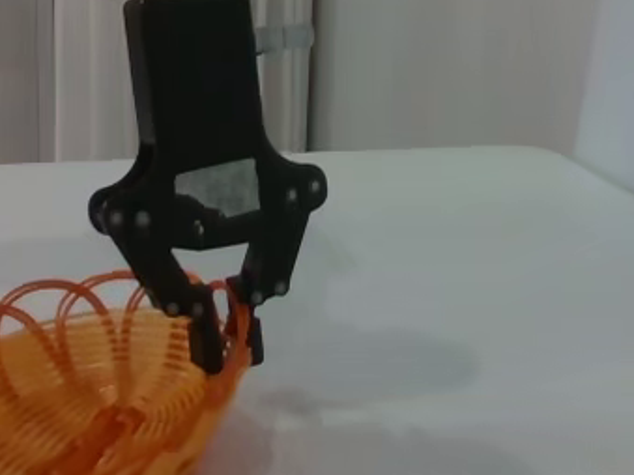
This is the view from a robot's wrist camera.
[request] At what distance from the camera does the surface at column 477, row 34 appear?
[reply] Maybe 1.340 m.
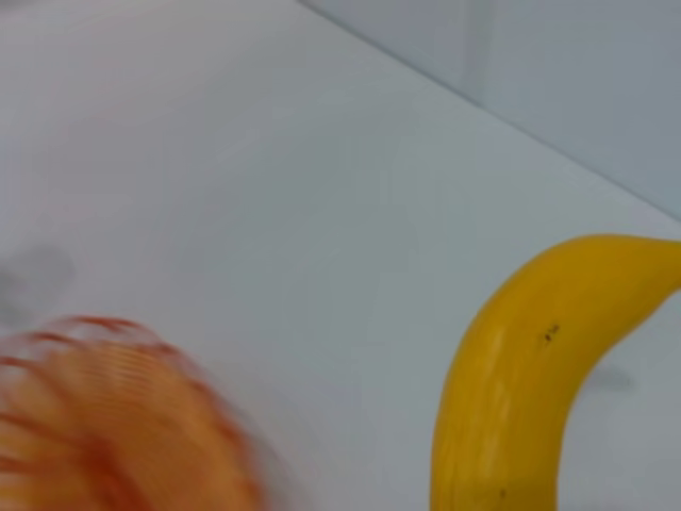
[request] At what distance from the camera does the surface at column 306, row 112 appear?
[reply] Maybe 0.497 m.
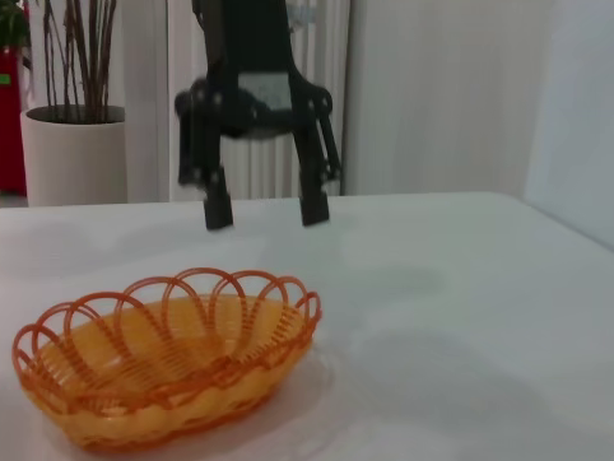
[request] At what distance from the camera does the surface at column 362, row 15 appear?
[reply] Maybe 1.803 m.
